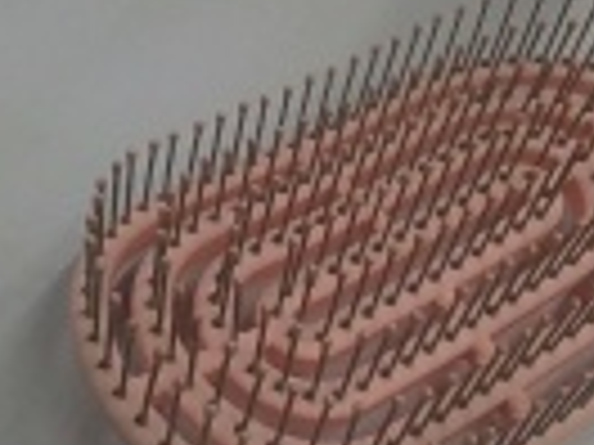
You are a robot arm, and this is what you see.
What distance is the pink hairbrush @ <429, 271> from the camera at (centimeters)? No need to be exact.
17 cm

Please tell me the depth of the point at <87, 186> as seen from the camera. Measure in centimeters. No need to be exact.
18 cm

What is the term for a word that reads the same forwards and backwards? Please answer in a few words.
A palindrome.

So how far is the pink hairbrush @ <429, 271> from the point at <51, 343> (centimeters)? No need to be exact.
6 cm

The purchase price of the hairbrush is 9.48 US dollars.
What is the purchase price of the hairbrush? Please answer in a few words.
9.48 US dollars.

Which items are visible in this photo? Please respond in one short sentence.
A pink hairbrush with dark bristles is visible on a plain grey surface.

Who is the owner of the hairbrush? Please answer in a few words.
The photo cannot tell.

Out of the point at <393, 83> and the point at <326, 231>, which one is the farther away?
The point at <393, 83>

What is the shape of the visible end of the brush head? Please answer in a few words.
Rounded, like an oval's end.

